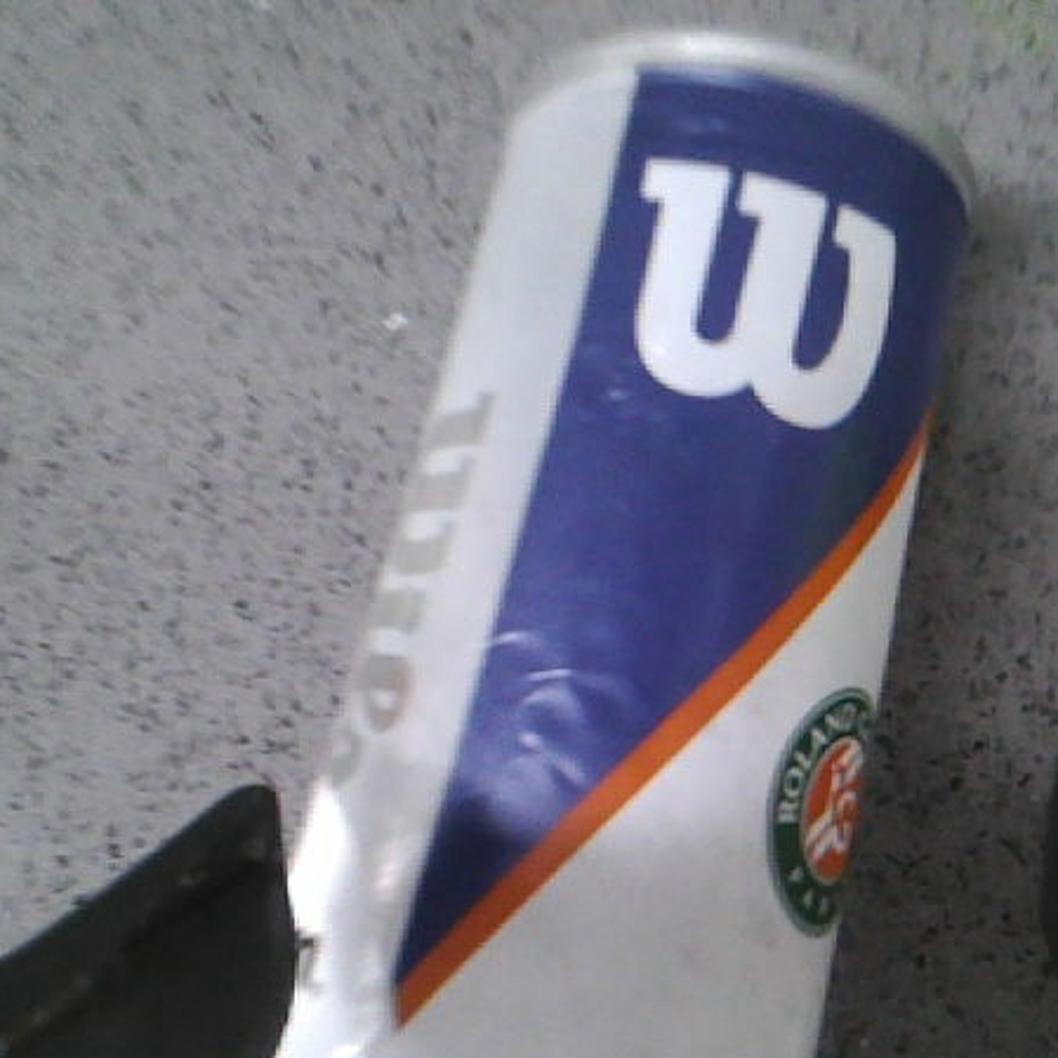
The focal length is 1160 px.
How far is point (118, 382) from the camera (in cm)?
24.7
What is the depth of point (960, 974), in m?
0.181
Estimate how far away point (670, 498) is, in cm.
13.8
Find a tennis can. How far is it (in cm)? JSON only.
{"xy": [653, 613], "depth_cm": 13.5}
